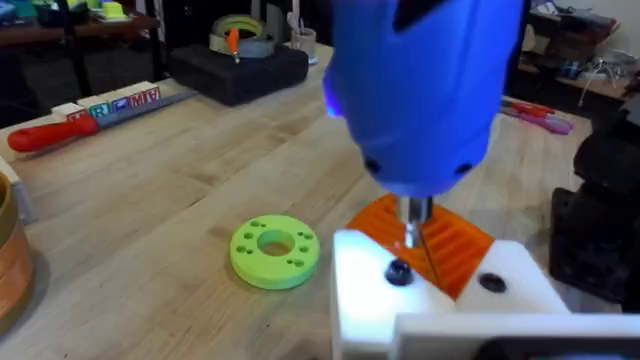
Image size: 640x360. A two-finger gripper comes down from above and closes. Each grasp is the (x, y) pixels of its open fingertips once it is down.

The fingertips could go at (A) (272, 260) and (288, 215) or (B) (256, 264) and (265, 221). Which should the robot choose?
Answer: A

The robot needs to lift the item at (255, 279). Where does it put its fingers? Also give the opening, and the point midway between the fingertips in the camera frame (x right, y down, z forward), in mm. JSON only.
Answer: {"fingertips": [[276, 254], [327, 257]], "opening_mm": 53, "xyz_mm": [-16, 75, 374]}

